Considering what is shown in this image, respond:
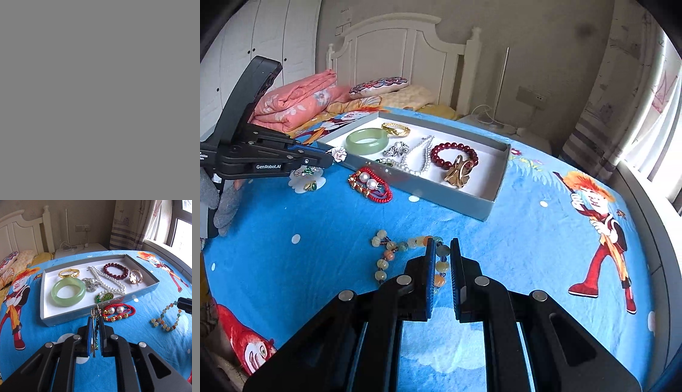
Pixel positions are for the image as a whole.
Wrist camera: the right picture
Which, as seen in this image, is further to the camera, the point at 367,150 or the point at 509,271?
the point at 367,150

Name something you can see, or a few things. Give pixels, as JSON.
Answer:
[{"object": "small gold ring", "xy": [310, 186]}, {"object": "folded pink quilt", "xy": [297, 99]}, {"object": "multicoloured bead bracelet", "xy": [388, 255]}]

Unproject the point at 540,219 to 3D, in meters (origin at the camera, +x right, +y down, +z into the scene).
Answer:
(0.130, 0.027, 0.221)

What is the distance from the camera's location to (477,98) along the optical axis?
1011 millimetres

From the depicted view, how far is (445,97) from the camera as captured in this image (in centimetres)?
106.7

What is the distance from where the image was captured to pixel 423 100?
996 millimetres

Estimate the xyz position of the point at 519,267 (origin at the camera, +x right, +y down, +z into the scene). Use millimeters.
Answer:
(77, 68, 168)

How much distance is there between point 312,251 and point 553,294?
0.809 feet

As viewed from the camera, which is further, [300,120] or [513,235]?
[300,120]

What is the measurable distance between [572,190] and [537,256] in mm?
198

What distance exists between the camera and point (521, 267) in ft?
0.549

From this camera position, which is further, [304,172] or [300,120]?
[300,120]

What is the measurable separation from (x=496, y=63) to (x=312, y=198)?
1118mm

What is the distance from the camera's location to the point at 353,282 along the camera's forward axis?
0.449 ft

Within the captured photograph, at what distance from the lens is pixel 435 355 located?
0.103 meters

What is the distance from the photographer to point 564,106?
786 mm

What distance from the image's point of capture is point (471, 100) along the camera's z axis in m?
1.026

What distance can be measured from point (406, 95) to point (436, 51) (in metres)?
0.375
